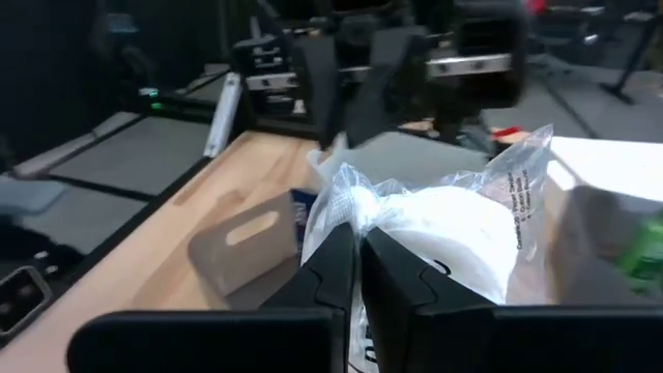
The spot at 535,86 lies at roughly 3.788 m from the camera.
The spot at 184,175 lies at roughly 0.498 m from the camera.
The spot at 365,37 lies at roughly 0.214 m from the camera.
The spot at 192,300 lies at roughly 0.319 m from the camera.
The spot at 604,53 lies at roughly 3.660 m from the camera.
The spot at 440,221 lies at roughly 0.106 m from the camera.
